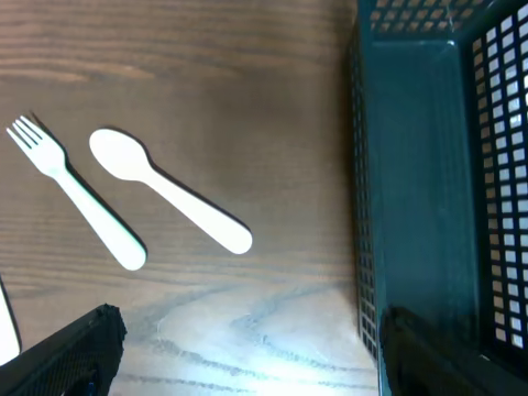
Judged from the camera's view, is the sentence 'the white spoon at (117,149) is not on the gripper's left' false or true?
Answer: false
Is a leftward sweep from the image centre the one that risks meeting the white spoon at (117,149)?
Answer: yes
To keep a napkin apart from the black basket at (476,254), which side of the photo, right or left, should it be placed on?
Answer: left
